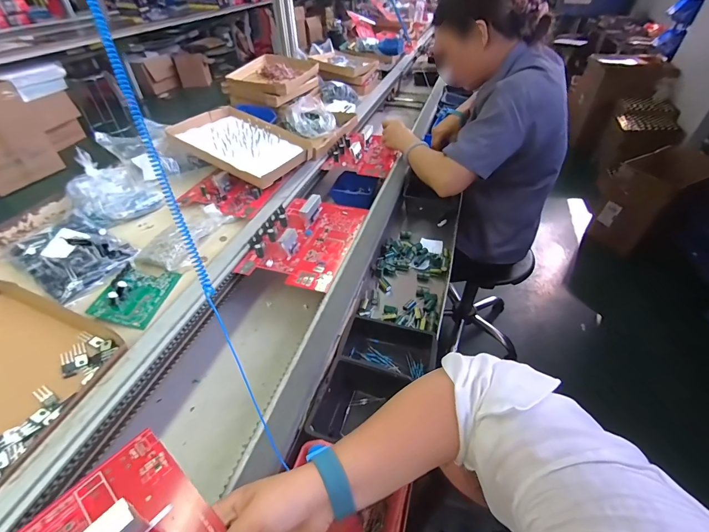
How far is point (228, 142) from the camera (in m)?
0.910
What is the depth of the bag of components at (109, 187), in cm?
78.7
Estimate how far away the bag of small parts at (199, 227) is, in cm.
72.6
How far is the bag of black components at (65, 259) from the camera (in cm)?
65.4
